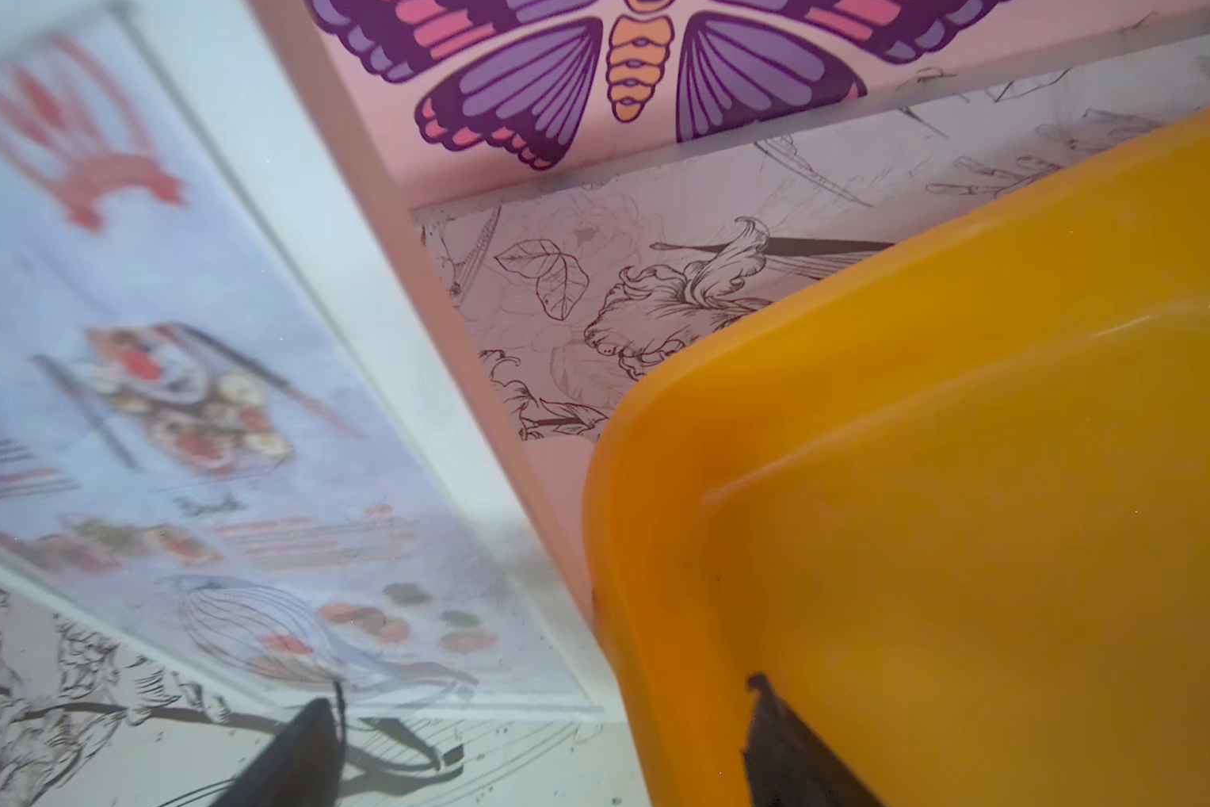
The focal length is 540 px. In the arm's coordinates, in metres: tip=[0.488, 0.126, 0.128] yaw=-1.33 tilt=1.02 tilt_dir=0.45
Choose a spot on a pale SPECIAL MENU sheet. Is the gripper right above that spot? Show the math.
Pale SPECIAL MENU sheet: pixel (70, 364)
Spot straight below the gripper: (645, 745)
Error right in the image ≈ -0.061 m
Error up in the image ≈ 0.048 m
Image right, in the arm's axes = (cos(yaw), sin(yaw)) = (cos(-1.33), sin(-1.33)) = (0.238, -0.971)
Image up, in the arm's axes = (-sin(yaw), cos(yaw)) = (0.971, 0.238)
Move = error right · image right + error up · image up = -0.061 · (0.238, -0.971) + 0.048 · (0.971, 0.238) = (0.032, 0.071) m
Target = tip + move = (0.488, 0.126) + (0.032, 0.071) = (0.520, 0.197) m
Length of the move = √(0.032² + 0.071²) = 0.078 m
Lined up (within 0.02 m)? 0.078 ≥ 0.02, so no
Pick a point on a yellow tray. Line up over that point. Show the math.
Yellow tray: pixel (952, 499)
Spot straight below the gripper: (645, 745)
Error right in the image ≈ 0.112 m
Error up in the image ≈ 0.068 m
Image right, in the arm's axes = (cos(yaw), sin(yaw)) = (cos(-1.33), sin(-1.33)) = (0.238, -0.971)
Image up, in the arm's axes = (-sin(yaw), cos(yaw)) = (0.971, 0.238)
Move = error right · image right + error up · image up = 0.112 · (0.238, -0.971) + 0.068 · (0.971, 0.238) = (0.093, -0.093) m
Target = tip + move = (0.488, 0.126) + (0.093, -0.093) = (0.581, 0.033) m
Length of the move = √(0.093² + (-0.093)²) = 0.132 m
Already lined up (within 0.02 m)? 0.132 ≥ 0.02, so no
